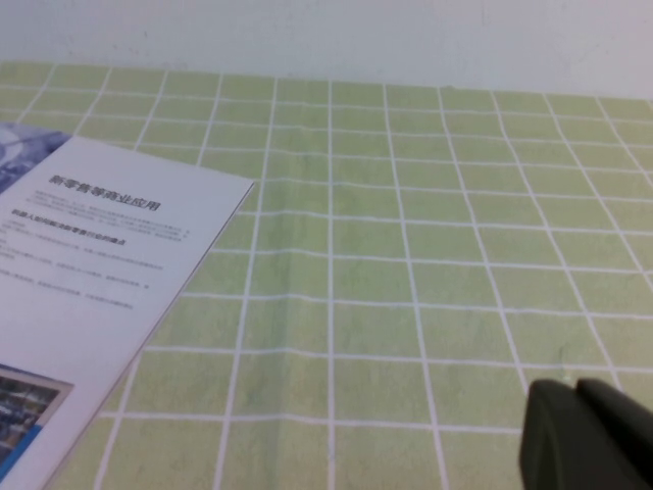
Can you tell me which is farther away, the spot at pixel column 498, row 206 or the spot at pixel column 185, row 436? spot at pixel column 498, row 206
Checking: how far is the spot at pixel column 584, row 45 from my camera right now? (in centimeters) 54.2
Could you work out the distance between the spot at pixel column 584, row 45 and the spot at pixel column 620, row 125? (in centimeters) 7.6
Please give distance of the spot at pixel column 514, row 87 from the spot at pixel column 649, row 96. (in centimeters) 12.6
The spot at pixel column 514, row 87 is less than 100 cm from camera, true? Reply YES or NO. YES
What depth does the camera see the spot at pixel column 649, row 96 at? (in centimeters) 57.6
